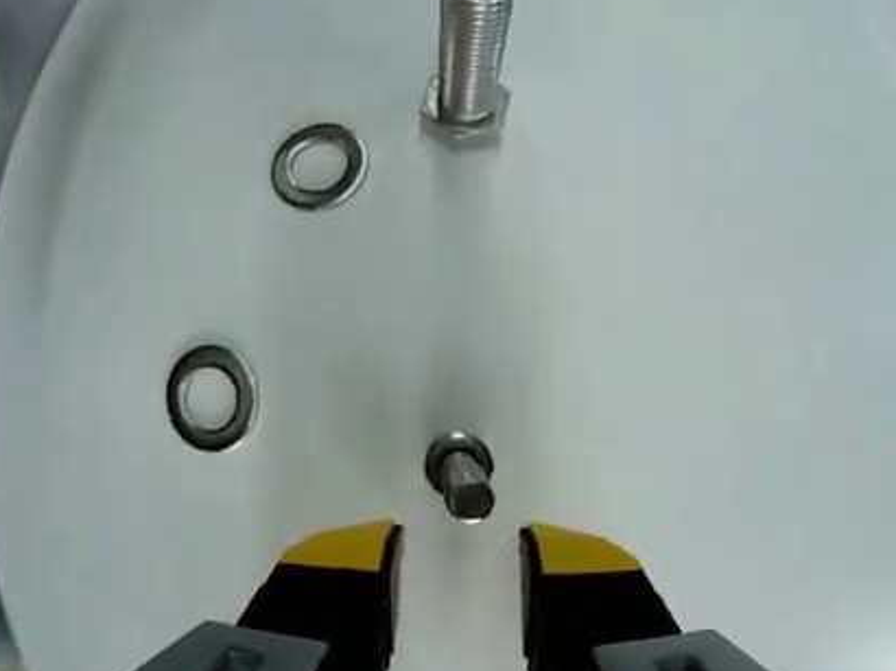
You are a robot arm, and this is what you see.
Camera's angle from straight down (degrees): 9
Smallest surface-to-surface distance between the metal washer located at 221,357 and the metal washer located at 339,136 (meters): 0.053
